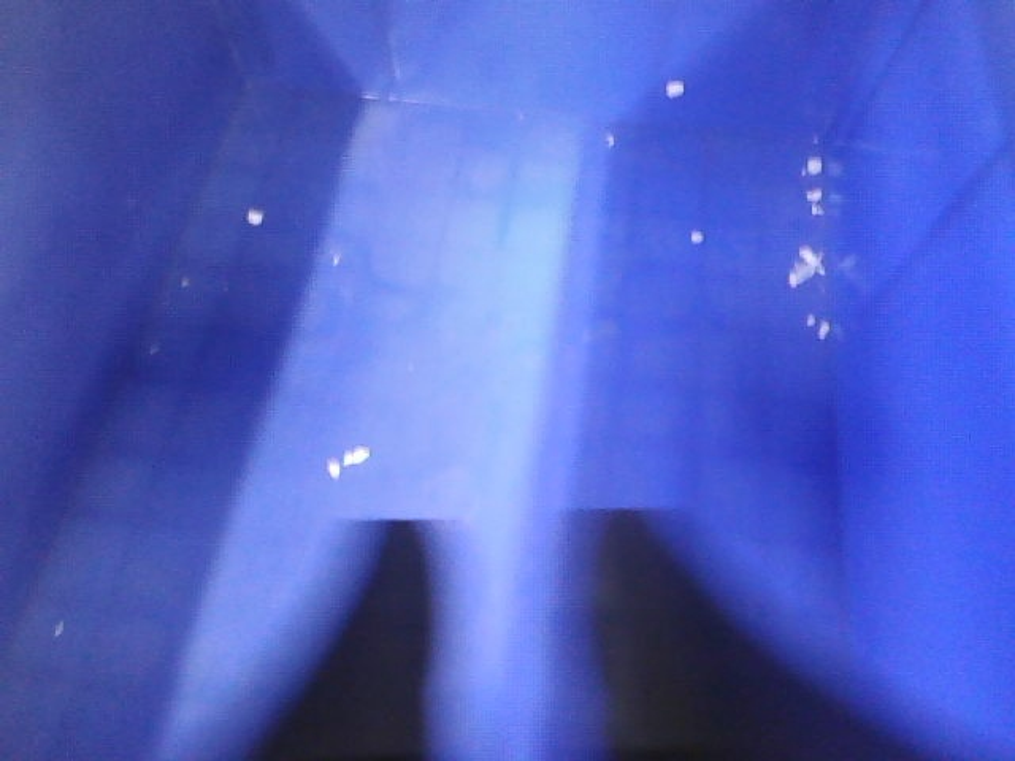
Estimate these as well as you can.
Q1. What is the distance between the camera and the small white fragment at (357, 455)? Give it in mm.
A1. 328 mm

